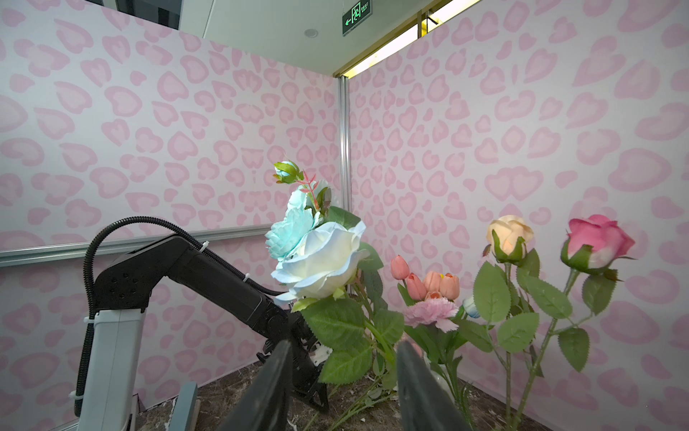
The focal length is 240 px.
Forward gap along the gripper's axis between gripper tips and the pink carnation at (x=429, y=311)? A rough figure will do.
15cm.
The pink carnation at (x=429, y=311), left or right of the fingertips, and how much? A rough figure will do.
11cm right.
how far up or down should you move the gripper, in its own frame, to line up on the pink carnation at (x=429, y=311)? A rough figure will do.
14cm down.
